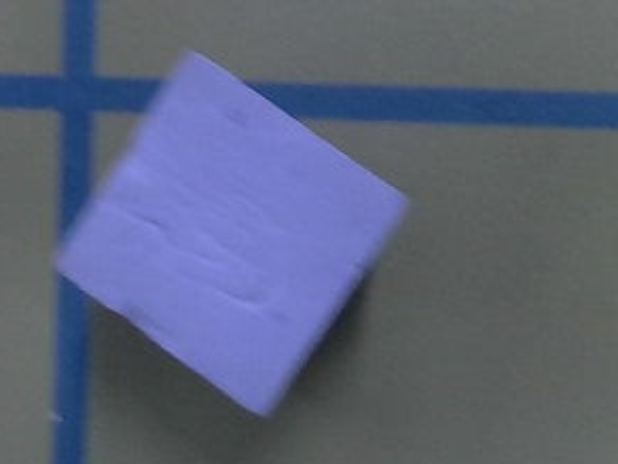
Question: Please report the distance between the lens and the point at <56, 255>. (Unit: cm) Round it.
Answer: 28

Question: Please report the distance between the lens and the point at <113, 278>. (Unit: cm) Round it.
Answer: 22

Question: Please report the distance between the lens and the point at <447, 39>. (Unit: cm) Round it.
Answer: 28

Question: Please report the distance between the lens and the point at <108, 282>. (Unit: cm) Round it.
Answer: 22

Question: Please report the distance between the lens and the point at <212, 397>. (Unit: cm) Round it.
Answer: 28

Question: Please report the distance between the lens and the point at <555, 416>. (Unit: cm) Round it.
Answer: 28

